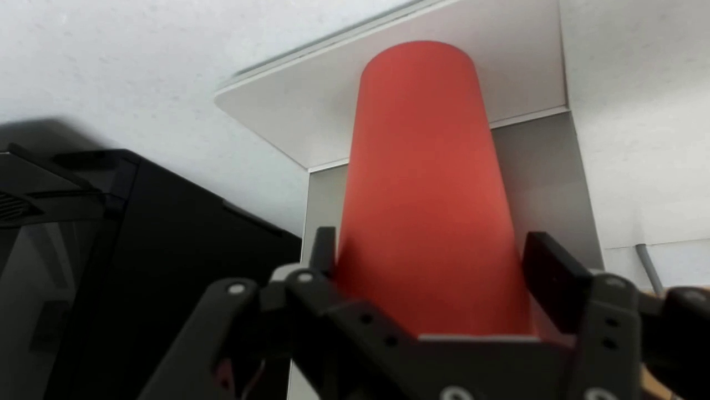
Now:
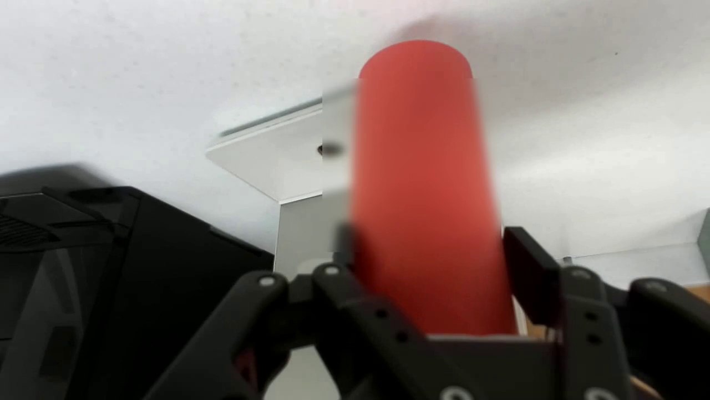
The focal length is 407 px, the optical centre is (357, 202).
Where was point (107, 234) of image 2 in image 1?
[97, 206]
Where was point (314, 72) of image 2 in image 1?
out of view
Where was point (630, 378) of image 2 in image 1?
on the gripper
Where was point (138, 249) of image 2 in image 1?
[135, 225]
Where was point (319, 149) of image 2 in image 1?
hidden
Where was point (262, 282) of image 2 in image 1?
on the gripper
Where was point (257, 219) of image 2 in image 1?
[277, 192]
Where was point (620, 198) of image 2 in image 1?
out of view
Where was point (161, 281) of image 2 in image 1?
[163, 264]
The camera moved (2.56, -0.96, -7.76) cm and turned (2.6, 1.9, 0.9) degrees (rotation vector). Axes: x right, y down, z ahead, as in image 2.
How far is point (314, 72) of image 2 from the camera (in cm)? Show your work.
In image 1: out of view, so can't triangulate
Estimated depth ≈ 26.2 cm
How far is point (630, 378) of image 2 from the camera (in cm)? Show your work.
In image 1: it moves with the camera, so can't triangulate
Estimated depth ≈ 7.5 cm
